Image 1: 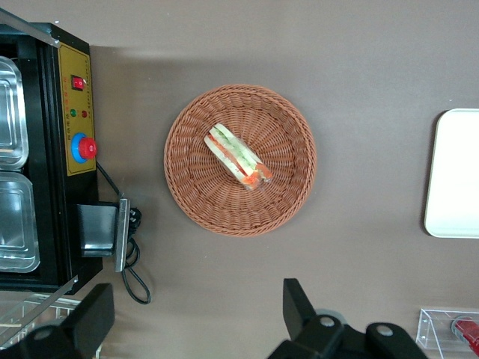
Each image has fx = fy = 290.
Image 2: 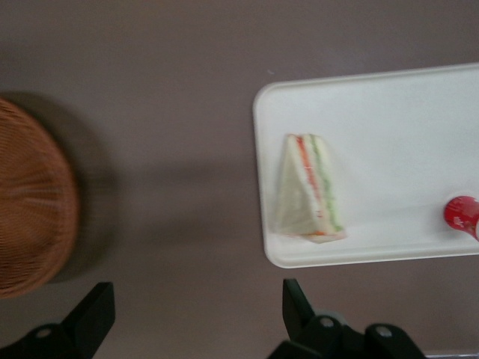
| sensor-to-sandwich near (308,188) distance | 41.8 cm. |
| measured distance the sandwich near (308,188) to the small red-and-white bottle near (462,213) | 20.2 cm. |
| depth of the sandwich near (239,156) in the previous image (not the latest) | 50.3 cm. |
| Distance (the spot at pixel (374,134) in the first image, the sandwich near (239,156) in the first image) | 29.3 cm. |
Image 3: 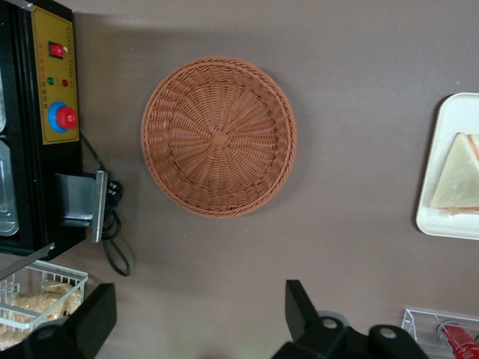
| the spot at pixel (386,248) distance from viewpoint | 58.8 cm. |
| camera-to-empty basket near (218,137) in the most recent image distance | 57.4 cm. |
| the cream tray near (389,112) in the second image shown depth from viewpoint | 39.3 cm. |
